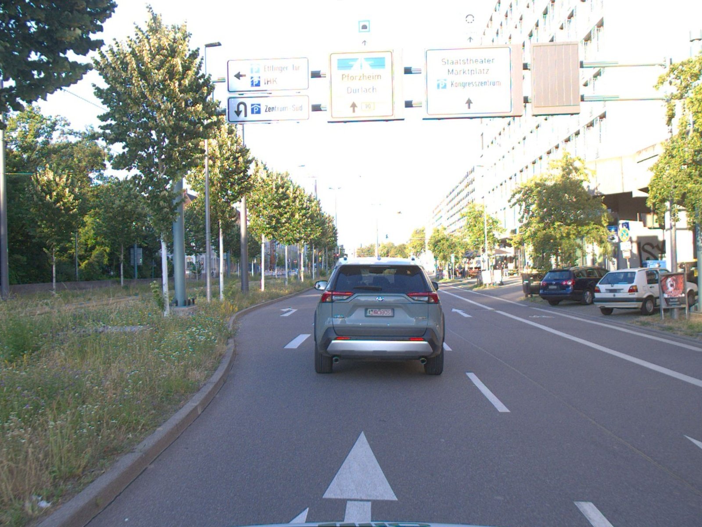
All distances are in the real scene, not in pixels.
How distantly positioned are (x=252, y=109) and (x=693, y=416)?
49.9 ft

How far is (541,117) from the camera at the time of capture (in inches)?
792

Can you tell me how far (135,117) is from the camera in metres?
16.8

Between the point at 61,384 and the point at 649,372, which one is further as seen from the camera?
the point at 649,372

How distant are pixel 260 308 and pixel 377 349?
19.5m

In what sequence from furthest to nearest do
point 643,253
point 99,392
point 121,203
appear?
1. point 121,203
2. point 643,253
3. point 99,392

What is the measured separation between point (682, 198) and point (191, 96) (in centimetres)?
1190

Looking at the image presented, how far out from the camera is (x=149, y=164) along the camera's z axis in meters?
16.9

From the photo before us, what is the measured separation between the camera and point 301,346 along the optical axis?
14258 millimetres

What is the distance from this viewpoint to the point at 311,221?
56.8m

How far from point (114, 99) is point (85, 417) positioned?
12.5 metres

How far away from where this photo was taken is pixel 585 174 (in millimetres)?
33638

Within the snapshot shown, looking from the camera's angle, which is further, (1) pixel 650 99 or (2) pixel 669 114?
(1) pixel 650 99

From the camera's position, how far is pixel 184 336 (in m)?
12.0

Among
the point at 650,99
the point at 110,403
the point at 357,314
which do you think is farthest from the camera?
the point at 650,99

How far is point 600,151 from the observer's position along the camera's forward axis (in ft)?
151

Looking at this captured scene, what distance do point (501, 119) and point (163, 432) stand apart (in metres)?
16.1

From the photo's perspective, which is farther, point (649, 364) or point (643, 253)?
point (643, 253)

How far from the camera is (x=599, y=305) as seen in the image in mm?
23011

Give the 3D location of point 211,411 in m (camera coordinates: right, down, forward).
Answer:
(-1.49, 1.51, 7.56)

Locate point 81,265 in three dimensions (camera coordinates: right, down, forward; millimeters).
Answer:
(-28377, 264, 73973)

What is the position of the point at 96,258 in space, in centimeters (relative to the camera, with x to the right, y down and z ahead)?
(-2607, -49, 7203)

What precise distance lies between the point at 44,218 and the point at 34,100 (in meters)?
31.7
